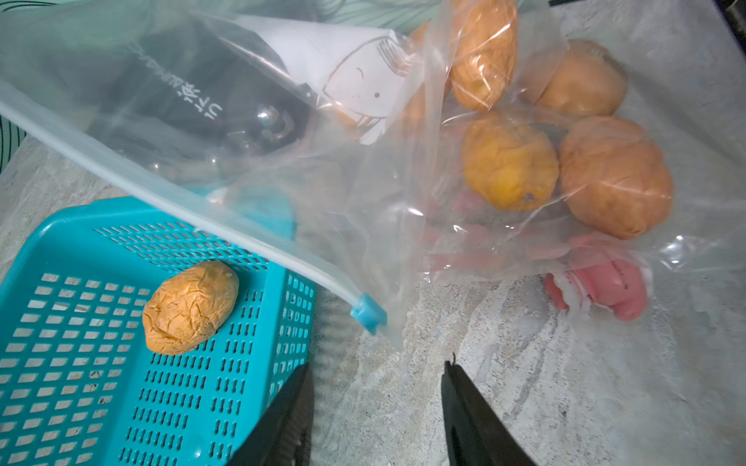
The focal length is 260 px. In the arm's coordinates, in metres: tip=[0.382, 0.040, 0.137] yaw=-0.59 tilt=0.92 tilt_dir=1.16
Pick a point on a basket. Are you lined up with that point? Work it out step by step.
Basket: pixel (102, 402)
Where the gripper would land if lowered vertically: (418, 369)
Offset right in the image ≈ -0.308 m
Offset up in the image ≈ -0.032 m
Image right, in the arm's axes = (cos(yaw), sin(yaw)) = (cos(-0.59), sin(-0.59)) = (0.831, -0.556)
Image up, in the arm's axes = (-sin(yaw), cos(yaw)) = (0.556, 0.831)
Move = offset right × image right + offset up × image up = -0.308 × (0.831, -0.556) + (-0.032) × (0.556, 0.831) = (-0.274, 0.145) m
Target = tip + move = (0.382, 0.040) + (-0.274, 0.145) = (0.108, 0.185) m
Distance to move = √((-0.274)² + 0.145²) = 0.310 m
Lined up (within 0.02 m)? 0.310 ≥ 0.02, so no
